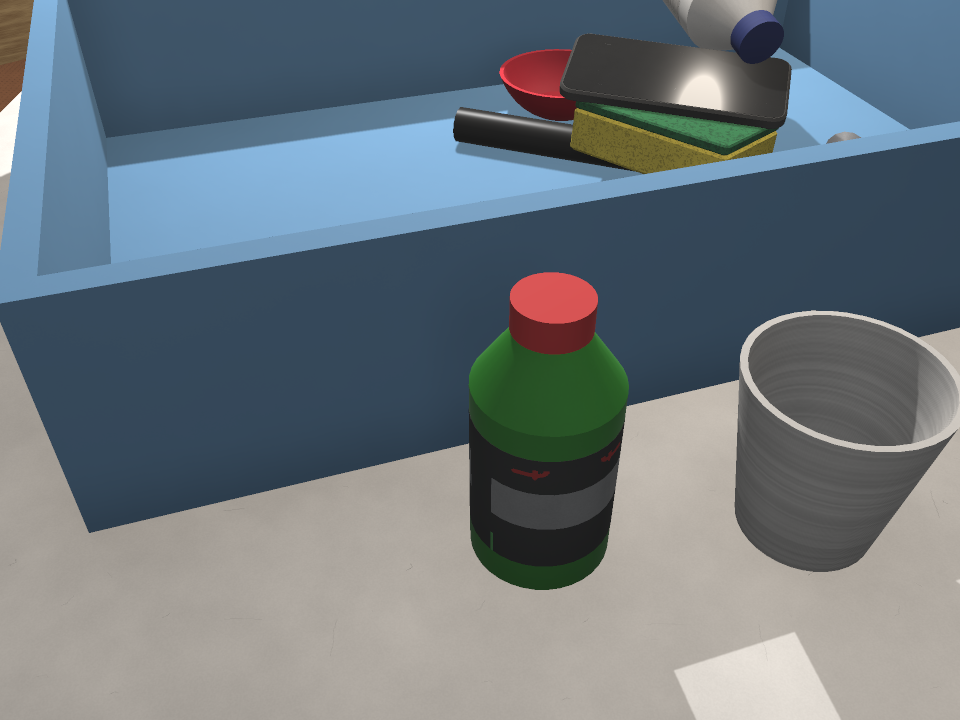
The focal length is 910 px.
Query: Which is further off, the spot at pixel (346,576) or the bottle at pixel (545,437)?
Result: The spot at pixel (346,576).
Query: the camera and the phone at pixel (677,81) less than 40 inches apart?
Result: Yes.
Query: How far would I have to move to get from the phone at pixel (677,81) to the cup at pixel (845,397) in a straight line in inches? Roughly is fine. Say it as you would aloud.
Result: Eleven inches.
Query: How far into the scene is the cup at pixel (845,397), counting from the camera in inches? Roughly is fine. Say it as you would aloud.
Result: Fifteen inches.
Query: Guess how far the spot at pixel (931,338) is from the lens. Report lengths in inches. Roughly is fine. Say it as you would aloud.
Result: Nineteen inches.
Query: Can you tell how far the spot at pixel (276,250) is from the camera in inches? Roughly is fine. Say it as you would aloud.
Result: Thirteen inches.
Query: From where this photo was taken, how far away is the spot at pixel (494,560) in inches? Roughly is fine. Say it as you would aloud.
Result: Fourteen inches.
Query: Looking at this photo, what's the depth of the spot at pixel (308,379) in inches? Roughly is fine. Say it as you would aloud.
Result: Fifteen inches.
